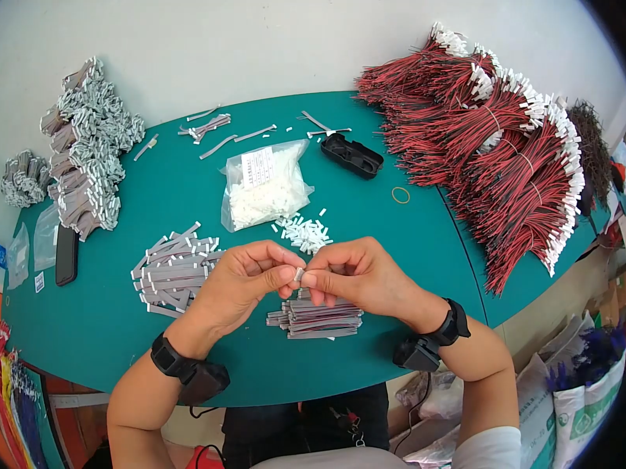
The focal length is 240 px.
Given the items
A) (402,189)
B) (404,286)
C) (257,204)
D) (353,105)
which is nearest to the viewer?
(404,286)

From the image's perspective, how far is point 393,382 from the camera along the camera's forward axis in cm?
92.9

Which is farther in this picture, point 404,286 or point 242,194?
point 242,194

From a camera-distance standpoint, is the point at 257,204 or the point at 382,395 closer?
the point at 257,204

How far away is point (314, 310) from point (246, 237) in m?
0.145

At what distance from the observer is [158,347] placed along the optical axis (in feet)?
0.639

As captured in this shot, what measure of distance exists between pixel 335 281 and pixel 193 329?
14.8 centimetres

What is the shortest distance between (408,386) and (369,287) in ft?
3.174

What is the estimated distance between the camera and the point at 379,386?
1.422 ft

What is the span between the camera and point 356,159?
391 millimetres

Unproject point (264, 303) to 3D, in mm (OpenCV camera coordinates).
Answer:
(-62, 90, 299)

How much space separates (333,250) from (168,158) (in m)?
0.397

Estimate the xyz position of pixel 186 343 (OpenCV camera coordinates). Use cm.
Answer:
(-12.3, 11.1, 19.9)

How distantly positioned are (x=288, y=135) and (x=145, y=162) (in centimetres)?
31.6

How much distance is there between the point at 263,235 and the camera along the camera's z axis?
345 millimetres

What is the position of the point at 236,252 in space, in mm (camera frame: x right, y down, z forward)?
(-77, 19, 235)

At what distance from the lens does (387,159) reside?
0.417 metres

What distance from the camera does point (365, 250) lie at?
22.1cm

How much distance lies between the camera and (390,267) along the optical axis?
8.58 inches

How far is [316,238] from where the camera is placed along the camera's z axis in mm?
342

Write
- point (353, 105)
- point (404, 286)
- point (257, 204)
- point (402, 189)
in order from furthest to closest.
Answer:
point (353, 105)
point (402, 189)
point (257, 204)
point (404, 286)

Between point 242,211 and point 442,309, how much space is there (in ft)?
0.946

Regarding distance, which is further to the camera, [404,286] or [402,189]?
[402,189]
